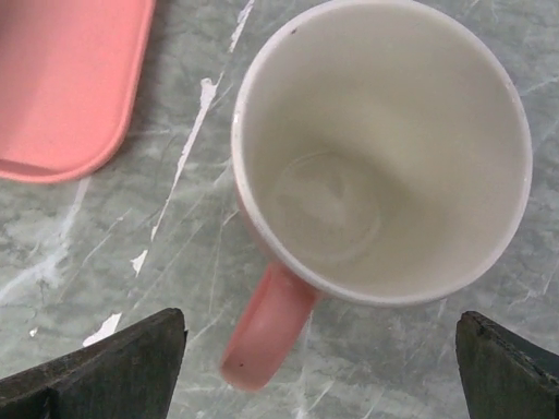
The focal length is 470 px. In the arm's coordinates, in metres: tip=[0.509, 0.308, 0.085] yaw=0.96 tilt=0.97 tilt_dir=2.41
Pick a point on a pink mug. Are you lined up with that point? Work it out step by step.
Pink mug: at (378, 196)
Going straight down, the gripper lands at: (300, 314)
Error right in the image ≈ 0.036 m
Error up in the image ≈ 0.055 m
Image right, in the arm's axes = (cos(yaw), sin(yaw)) = (cos(0.96), sin(0.96)) = (0.574, 0.819)
Image up, in the arm's axes = (-sin(yaw), cos(yaw)) = (-0.819, 0.574)
Move = error right × image right + error up × image up = 0.036 × (0.574, 0.819) + 0.055 × (-0.819, 0.574) = (-0.024, 0.061) m
Goal = tip + move = (0.509, 0.308) + (-0.024, 0.061) = (0.485, 0.369) m
Length of the move = √((-0.024)² + 0.061²) = 0.066 m
Lined up (within 0.02 m)? 0.066 ≥ 0.02, so no
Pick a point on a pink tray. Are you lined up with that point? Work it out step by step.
Pink tray: at (7, 104)
Going straight down, the gripper lands at: (300, 314)
Error right in the image ≈ -0.125 m
Error up in the image ≈ 0.087 m
Image right, in the arm's axes = (cos(yaw), sin(yaw)) = (cos(0.96), sin(0.96)) = (0.574, 0.819)
Image up, in the arm's axes = (-sin(yaw), cos(yaw)) = (-0.819, 0.574)
Move = error right × image right + error up × image up = -0.125 × (0.574, 0.819) + 0.087 × (-0.819, 0.574) = (-0.143, -0.052) m
Goal = tip + move = (0.509, 0.308) + (-0.143, -0.052) = (0.366, 0.256) m
Length of the move = √((-0.143)² + (-0.052)²) = 0.152 m
Lined up (within 0.02 m)? 0.152 ≥ 0.02, so no
